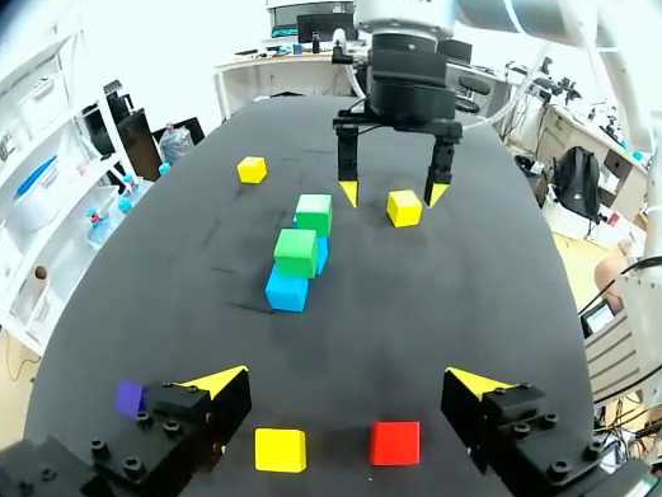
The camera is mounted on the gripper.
point (231, 322) z distance from camera: 23.1 centimeters.
yellow cube in frame: Yes.
red cube (x, y): (395, 442)
distant one of point (184, 102), point (198, 256): Point (184, 102).
